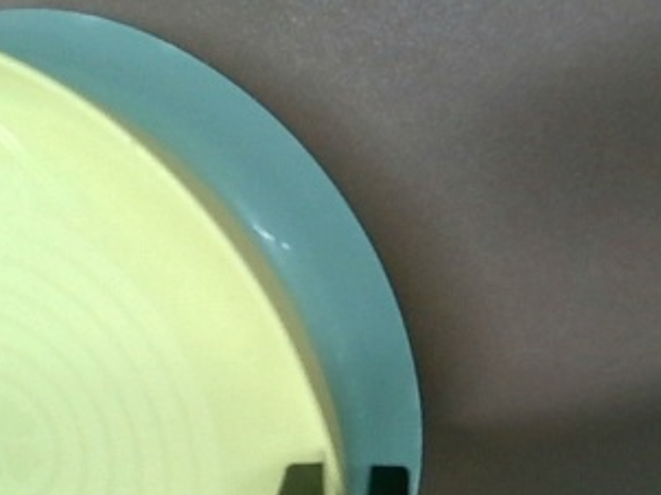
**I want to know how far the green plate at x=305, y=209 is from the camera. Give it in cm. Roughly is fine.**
17

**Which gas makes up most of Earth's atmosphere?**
nitrogen

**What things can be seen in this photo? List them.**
yellow plate, teal plate, dark gripper tips, grey-brown surface

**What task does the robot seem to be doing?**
stacking or unstacking plates

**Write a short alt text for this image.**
Pale yellow plate on a blue-green plate, seen from above

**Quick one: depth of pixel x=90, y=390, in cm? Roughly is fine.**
19

